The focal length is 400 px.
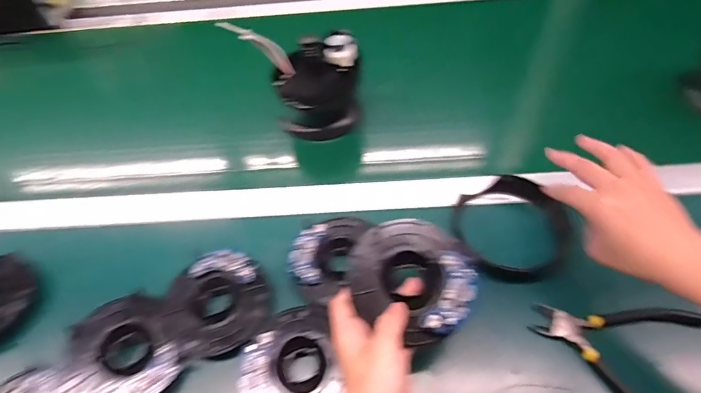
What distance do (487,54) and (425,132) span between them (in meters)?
0.275

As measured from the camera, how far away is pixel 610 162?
1.124ft

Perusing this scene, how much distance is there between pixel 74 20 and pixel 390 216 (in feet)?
2.478

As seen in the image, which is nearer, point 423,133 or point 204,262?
point 204,262

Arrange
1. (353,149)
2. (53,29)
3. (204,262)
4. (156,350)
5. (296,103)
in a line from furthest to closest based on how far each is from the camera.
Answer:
(53,29), (353,149), (296,103), (204,262), (156,350)

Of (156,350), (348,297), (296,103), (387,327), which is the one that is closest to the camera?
(387,327)

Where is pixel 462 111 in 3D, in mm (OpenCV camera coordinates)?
(279, -211, 991)

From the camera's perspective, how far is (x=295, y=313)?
1.232 feet

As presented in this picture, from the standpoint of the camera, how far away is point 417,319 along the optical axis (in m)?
0.319

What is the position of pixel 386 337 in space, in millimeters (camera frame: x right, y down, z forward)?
(26, 101, 285)

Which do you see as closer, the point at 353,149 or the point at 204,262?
the point at 204,262

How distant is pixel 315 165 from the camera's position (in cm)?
61.0

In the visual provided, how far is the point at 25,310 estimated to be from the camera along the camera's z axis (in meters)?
0.419

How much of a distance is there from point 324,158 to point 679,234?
431 mm

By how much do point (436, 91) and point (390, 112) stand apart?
0.159 metres

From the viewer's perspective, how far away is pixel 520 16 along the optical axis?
2.595ft

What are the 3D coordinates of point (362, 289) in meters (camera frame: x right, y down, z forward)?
(0.010, 0.078, 0.333)

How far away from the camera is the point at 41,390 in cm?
34.7

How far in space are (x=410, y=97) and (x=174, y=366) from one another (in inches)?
35.15

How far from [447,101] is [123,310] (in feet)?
2.817

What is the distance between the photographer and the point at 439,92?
1019 millimetres

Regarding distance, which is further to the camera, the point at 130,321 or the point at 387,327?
the point at 130,321

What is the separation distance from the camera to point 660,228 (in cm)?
29.5
